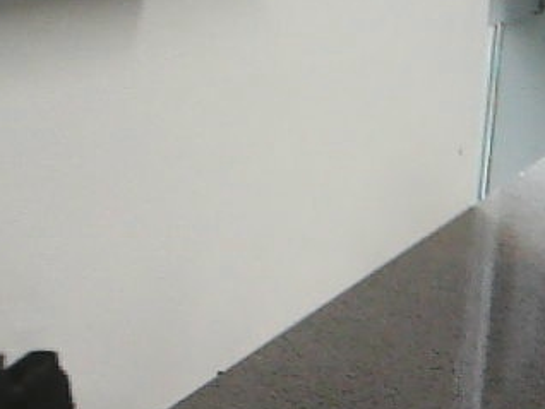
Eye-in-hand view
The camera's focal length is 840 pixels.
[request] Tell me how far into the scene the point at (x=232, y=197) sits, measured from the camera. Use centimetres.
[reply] 51.6 centimetres
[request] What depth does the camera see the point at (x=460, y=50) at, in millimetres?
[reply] 684 millimetres
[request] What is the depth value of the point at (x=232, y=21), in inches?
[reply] 18.4 inches
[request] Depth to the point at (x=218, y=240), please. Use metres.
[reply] 0.519 metres
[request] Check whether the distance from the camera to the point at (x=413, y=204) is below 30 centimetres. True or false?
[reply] false
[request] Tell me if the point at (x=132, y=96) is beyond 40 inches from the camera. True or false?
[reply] false
